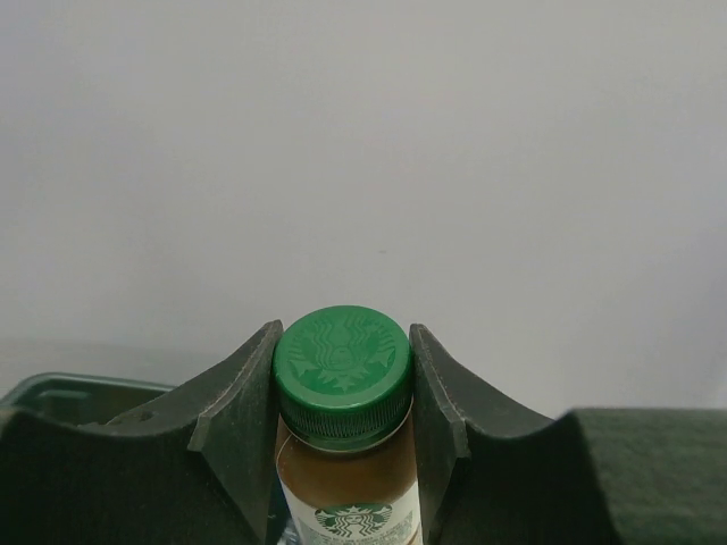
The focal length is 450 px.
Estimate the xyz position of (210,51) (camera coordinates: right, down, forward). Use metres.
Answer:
(-0.136, -0.196, 0.382)

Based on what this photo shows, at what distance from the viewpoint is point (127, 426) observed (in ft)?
0.222

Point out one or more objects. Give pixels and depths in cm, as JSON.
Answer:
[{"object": "green cap", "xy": [341, 355], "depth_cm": 12.3}]

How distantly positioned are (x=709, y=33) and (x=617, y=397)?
49.5 cm

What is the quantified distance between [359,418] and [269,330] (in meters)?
0.041

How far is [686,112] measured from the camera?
49.3 cm

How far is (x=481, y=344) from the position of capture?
1.916ft

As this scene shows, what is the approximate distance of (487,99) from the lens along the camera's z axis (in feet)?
1.478

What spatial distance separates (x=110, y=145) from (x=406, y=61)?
281 millimetres

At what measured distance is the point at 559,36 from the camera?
43.5cm

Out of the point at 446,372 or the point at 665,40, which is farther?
the point at 665,40

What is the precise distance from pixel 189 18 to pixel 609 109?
0.427 metres

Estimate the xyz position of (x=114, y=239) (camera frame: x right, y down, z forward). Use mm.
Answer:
(-243, -37, 424)

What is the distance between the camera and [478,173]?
484mm

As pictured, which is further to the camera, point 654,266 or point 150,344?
point 654,266

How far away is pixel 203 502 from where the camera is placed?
74 millimetres

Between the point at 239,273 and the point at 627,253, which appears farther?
the point at 627,253

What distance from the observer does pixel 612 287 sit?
23.21 inches
